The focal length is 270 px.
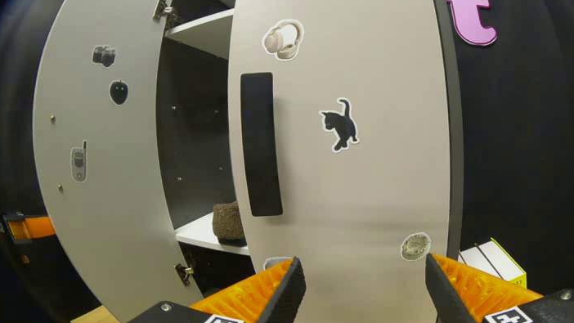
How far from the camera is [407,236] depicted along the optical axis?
0.981 feet

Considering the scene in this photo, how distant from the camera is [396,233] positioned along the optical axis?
30.1cm

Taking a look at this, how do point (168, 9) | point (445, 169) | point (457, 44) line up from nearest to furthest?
1. point (445, 169)
2. point (168, 9)
3. point (457, 44)

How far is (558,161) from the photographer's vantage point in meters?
0.476

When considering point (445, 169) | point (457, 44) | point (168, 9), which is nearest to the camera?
point (445, 169)

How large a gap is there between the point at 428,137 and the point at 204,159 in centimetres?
52.3

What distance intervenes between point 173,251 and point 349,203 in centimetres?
39.5

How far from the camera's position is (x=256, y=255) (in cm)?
34.7

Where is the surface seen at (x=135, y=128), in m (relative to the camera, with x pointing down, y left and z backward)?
(-0.055, 0.282, -0.414)

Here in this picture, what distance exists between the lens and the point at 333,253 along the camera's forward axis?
0.322 m

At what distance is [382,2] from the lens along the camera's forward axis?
26.2 cm

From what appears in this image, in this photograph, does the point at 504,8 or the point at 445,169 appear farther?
the point at 504,8

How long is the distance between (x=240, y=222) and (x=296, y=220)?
0.152m

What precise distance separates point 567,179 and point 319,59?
87.4 cm

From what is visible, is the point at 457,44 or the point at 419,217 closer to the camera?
the point at 419,217

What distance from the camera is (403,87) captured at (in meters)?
0.274

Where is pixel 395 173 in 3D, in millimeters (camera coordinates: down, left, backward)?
(18, -128, -291)

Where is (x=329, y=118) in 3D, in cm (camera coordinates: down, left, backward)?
(-5.6, -4.8, -29.6)

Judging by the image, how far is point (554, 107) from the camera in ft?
1.533

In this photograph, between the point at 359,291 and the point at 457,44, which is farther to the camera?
the point at 457,44

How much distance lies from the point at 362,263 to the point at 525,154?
0.653 m

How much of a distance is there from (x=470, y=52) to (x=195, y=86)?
0.786m

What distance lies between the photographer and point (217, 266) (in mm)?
622
